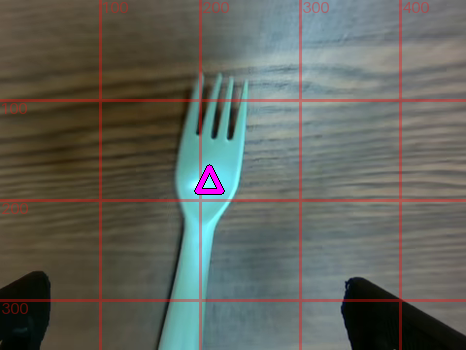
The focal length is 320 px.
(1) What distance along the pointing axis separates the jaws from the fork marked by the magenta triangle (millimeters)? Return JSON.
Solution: {"result_mm": 40}
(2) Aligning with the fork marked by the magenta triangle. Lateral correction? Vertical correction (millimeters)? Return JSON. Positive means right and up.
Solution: {"right_mm": 5, "up_mm": 16}
